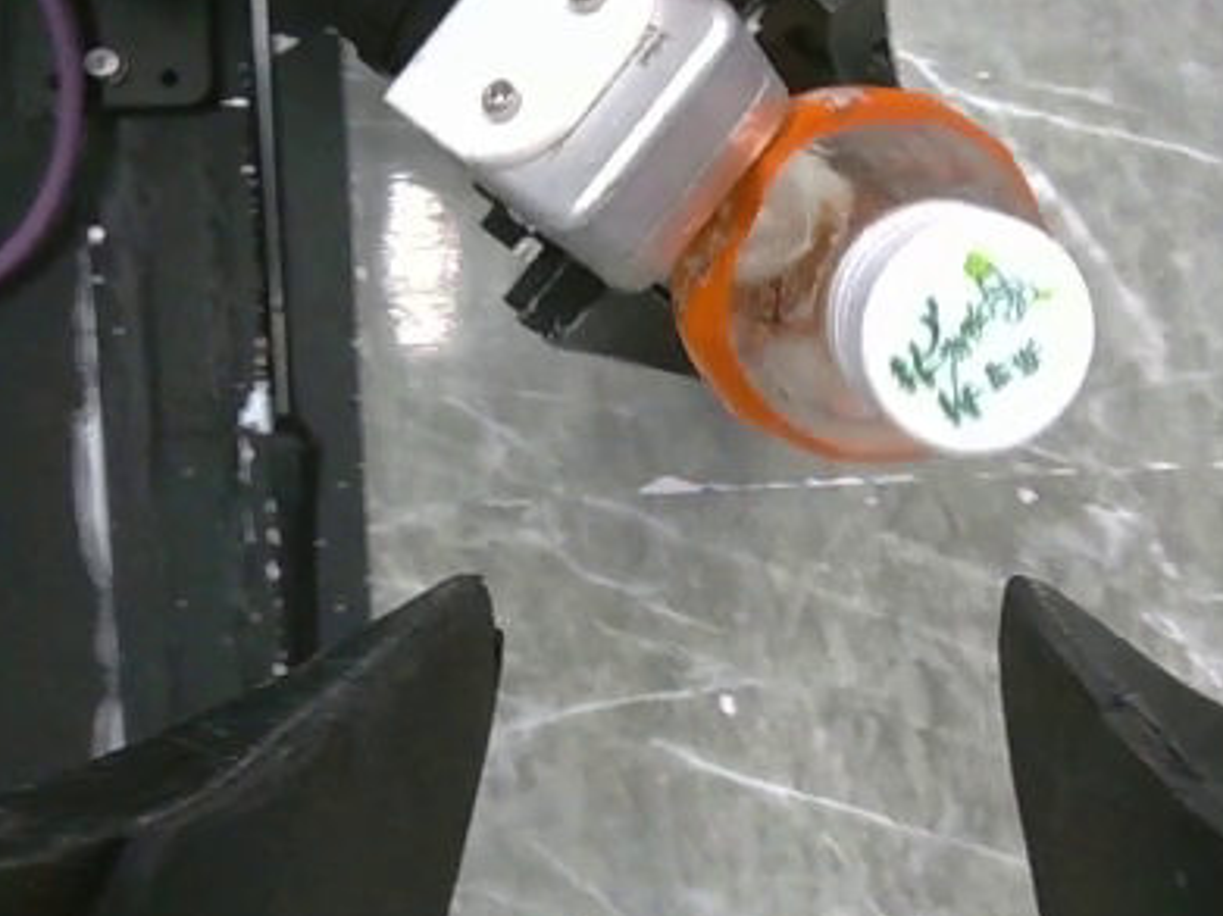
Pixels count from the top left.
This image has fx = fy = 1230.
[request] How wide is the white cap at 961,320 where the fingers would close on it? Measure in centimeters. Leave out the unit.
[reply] 3
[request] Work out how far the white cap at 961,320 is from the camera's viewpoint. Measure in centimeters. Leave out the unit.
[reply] 15
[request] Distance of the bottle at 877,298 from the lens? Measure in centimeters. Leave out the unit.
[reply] 15
